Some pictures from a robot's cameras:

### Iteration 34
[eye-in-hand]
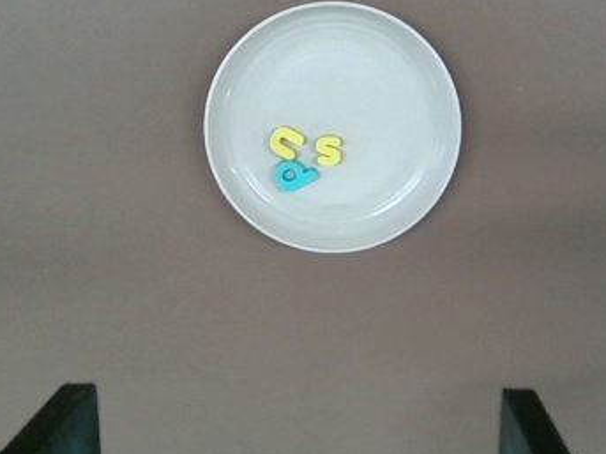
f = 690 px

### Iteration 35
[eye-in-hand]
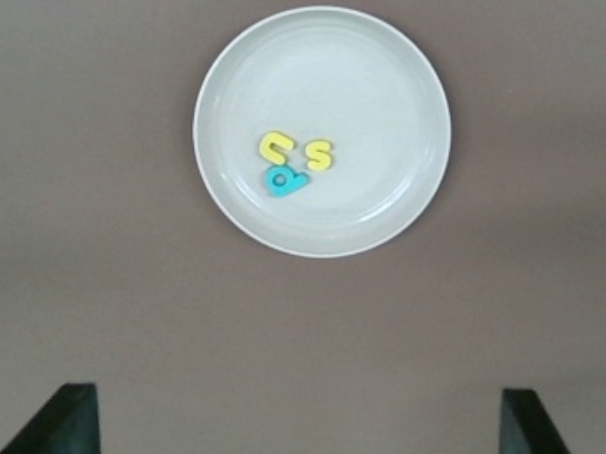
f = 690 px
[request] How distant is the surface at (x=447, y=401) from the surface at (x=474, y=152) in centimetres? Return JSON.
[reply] {"estimate_cm": 22.8}
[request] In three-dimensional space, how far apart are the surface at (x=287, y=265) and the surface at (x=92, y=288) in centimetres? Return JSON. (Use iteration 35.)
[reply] {"estimate_cm": 17.0}
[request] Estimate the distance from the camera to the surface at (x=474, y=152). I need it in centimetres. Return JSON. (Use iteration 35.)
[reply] {"estimate_cm": 54.2}
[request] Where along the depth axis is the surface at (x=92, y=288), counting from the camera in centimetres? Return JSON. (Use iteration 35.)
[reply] {"estimate_cm": 60.9}
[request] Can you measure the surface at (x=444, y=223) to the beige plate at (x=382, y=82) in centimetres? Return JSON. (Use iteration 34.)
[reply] {"estimate_cm": 13.0}
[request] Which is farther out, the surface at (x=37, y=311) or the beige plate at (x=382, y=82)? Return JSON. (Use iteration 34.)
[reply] {"estimate": "surface at (x=37, y=311)"}
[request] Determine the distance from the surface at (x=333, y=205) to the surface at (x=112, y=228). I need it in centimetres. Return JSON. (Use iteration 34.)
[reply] {"estimate_cm": 18.8}
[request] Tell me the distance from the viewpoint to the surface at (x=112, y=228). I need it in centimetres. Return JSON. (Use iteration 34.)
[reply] {"estimate_cm": 59.1}
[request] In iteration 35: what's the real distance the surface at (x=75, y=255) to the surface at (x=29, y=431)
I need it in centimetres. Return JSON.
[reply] {"estimate_cm": 48.6}
